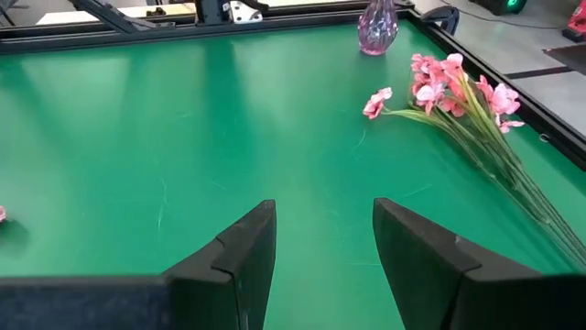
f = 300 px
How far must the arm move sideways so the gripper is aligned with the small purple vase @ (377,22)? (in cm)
11.6 cm right
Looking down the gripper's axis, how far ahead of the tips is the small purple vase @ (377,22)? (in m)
0.391 m
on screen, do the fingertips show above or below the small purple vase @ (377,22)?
below
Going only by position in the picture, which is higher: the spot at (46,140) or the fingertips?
the spot at (46,140)
